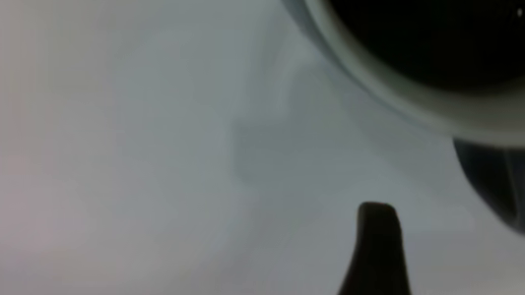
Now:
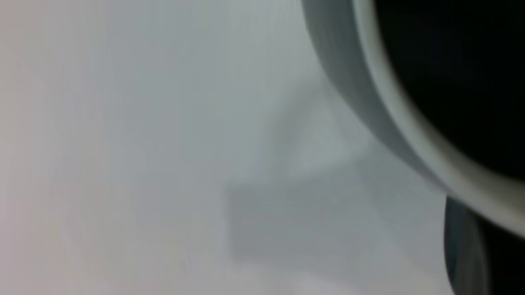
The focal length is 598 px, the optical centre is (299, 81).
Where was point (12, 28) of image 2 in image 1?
out of view
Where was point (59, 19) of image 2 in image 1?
out of view
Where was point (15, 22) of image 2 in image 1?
out of view
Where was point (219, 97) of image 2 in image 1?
out of view
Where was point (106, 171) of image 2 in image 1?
out of view
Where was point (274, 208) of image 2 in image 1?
out of view
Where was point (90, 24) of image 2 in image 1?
out of view
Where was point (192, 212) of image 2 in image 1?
out of view
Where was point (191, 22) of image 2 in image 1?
out of view
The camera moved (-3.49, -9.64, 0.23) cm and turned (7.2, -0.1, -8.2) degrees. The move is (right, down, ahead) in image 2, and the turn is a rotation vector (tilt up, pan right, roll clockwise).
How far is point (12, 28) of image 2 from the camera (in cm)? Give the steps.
Match in image 1: out of view, so can't triangulate
Depth by eye ≈ 18.8 cm
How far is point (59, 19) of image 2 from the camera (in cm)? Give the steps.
Match in image 1: out of view, so can't triangulate
Depth by eye ≈ 18.8 cm
